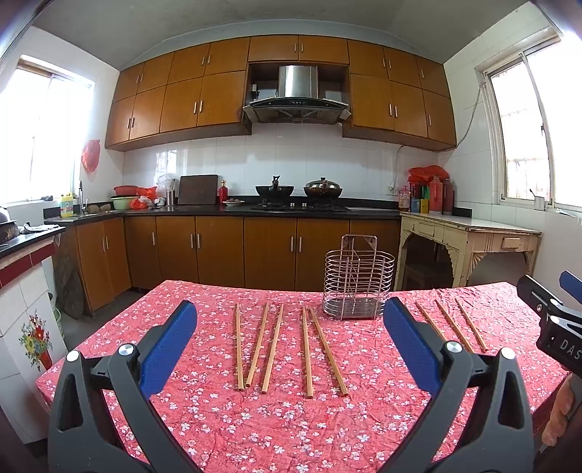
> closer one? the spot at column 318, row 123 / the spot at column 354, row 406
the spot at column 354, row 406
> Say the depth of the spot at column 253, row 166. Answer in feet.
6.7 feet
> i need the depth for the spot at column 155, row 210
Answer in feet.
5.5 feet
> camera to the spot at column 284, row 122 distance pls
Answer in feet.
6.4 feet
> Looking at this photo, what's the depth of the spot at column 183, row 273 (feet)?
5.4 feet
